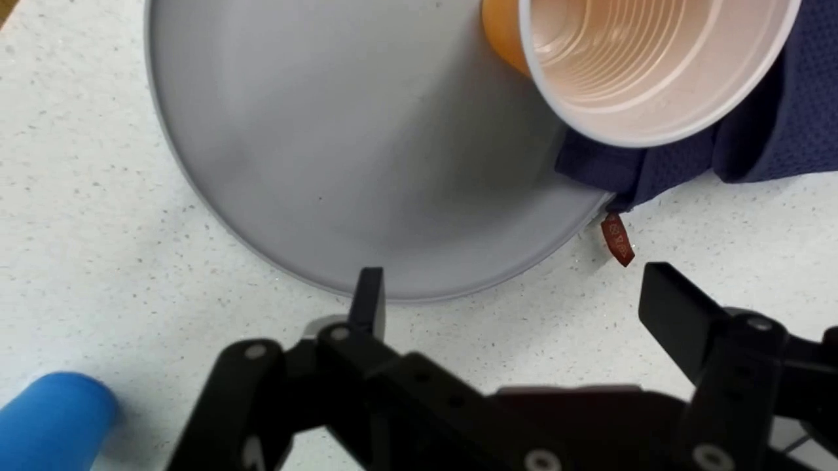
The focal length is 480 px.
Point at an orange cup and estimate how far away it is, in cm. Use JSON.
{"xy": [622, 59], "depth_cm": 21.8}
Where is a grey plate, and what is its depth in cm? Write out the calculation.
Pixel: (294, 143)
Edges: (173, 152), (557, 152)
Apparent size = 557 - 173 = 384 px
True size ~ 21.6 cm
Distance = focal length * true size / apparent size = 480 * 21.6 / 384 = 27.0 cm
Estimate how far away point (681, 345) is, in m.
0.137
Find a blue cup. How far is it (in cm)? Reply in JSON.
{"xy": [56, 418], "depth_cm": 28.9}
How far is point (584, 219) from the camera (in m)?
0.299
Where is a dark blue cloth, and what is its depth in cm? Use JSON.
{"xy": [785, 118], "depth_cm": 23.1}
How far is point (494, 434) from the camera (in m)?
0.074
